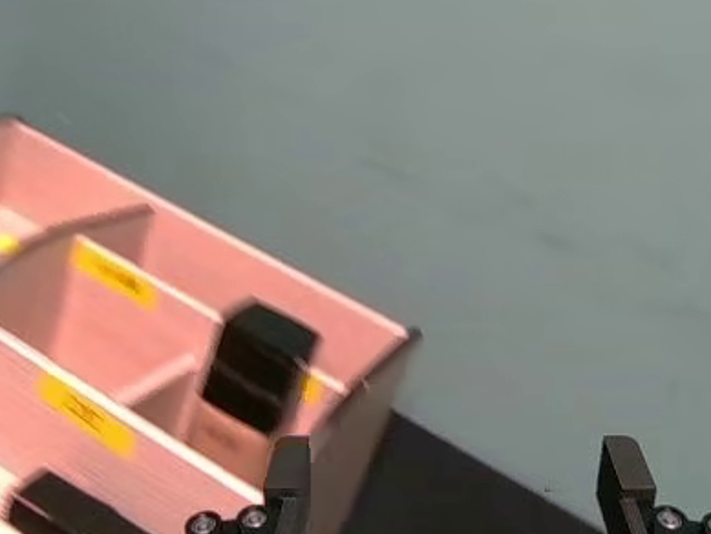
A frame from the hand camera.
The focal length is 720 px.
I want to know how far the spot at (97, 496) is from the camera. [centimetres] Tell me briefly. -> Around 31.4 centimetres.
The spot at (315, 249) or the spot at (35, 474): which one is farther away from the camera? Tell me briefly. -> The spot at (315, 249), by depth.
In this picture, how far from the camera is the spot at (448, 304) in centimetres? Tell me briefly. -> Around 52.1 centimetres.
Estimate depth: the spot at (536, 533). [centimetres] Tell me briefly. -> Depth: 46.3 centimetres.
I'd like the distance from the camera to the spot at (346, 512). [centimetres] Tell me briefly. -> The depth is 40.7 centimetres.
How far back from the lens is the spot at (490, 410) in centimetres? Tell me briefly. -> Approximately 52.6 centimetres.
